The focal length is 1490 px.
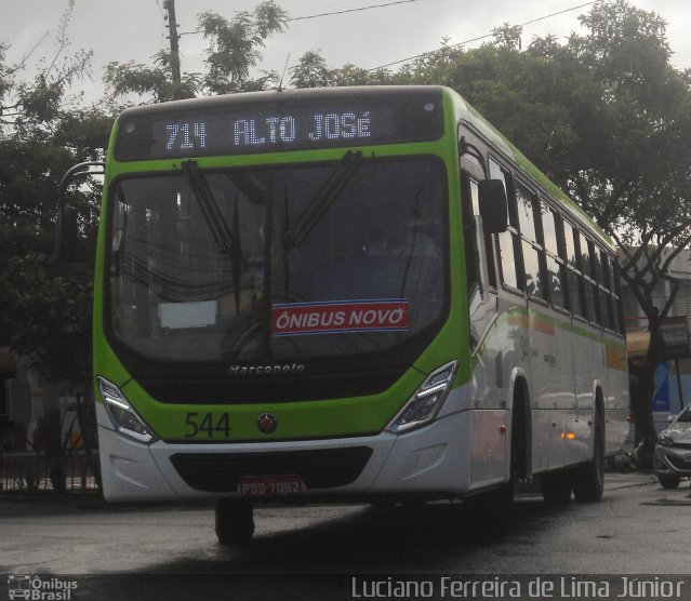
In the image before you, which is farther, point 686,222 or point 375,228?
point 686,222

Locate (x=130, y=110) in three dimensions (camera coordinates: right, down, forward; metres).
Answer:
(-1.52, -1.34, 10.51)

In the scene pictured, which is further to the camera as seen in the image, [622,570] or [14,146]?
[14,146]

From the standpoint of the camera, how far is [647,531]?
40.8ft

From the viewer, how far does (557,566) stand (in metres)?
9.63

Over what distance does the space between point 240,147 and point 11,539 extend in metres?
5.25

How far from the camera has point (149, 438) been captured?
975 cm

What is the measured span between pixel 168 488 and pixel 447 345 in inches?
80.4

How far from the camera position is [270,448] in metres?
9.52

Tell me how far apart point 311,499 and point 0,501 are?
1517cm

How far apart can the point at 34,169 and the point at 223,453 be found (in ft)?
54.0

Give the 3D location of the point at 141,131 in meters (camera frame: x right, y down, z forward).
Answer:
(-1.43, -1.18, 10.39)

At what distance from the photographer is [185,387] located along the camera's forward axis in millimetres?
9711

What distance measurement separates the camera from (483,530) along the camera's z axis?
11.4 m

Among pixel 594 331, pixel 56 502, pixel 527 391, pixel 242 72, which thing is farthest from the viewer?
pixel 242 72

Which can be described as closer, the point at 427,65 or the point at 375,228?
the point at 375,228

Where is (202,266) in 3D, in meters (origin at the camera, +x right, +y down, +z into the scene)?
(-0.95, -0.23, 9.86)

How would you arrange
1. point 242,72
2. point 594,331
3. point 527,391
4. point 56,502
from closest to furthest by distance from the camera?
point 527,391, point 594,331, point 56,502, point 242,72

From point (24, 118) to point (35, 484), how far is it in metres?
6.76

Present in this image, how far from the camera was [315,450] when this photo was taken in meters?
9.48

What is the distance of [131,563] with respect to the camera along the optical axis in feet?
35.3

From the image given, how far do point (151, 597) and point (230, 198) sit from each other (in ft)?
9.22

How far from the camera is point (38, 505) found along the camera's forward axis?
72.9ft
